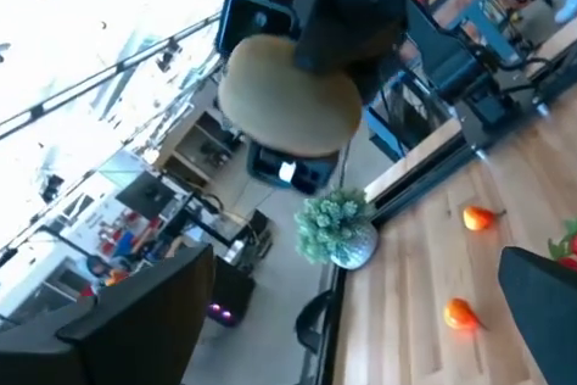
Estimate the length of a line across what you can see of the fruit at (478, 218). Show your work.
True size ≈ 3.9 cm
Edges: (463, 218), (494, 218)
Size in the image = 494 − 463 = 31 px
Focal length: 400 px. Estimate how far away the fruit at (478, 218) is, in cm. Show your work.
Distance from the camera = focal length × true size / size in the image = 400 × 3.9 / 31 = 50.3 cm
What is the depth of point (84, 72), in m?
4.152
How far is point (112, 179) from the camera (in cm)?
444.0
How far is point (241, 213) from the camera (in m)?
5.073
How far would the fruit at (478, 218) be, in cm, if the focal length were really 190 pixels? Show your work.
Distance from the camera = focal length × true size / size in the image = 190 × 3.9 / 31 = 23.9 cm
